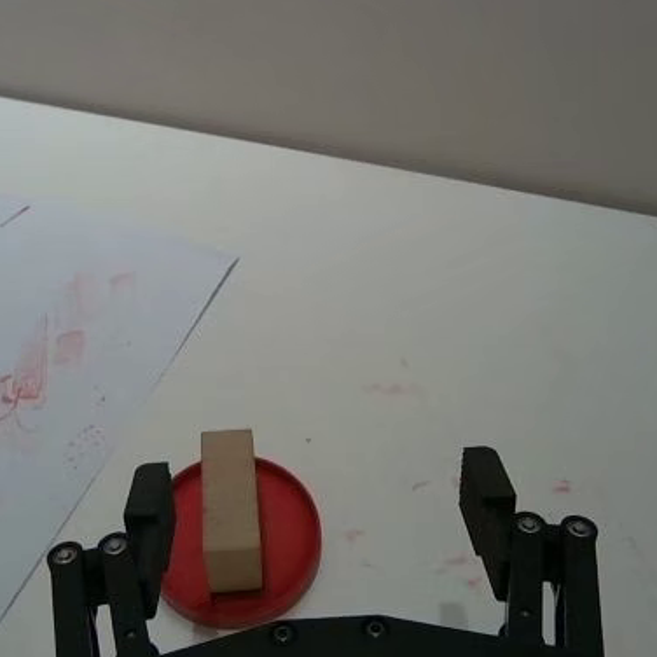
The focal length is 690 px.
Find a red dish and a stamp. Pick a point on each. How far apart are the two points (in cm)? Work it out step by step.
Red dish: at (285, 560), depth ~ 26.9 cm
Stamp: at (231, 504), depth ~ 24.4 cm
Gap in the image plane ~ 3.5 cm
Depth gap = 26.9 - 24.4 = 2.5 cm
Distance = sqrt(gap in the image plane**2 + depth gap**2) = sqrt(3.5**2 + 2.5**2) = 4.3 cm
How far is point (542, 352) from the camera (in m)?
0.342
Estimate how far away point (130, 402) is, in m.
0.313
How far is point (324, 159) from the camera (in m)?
0.432
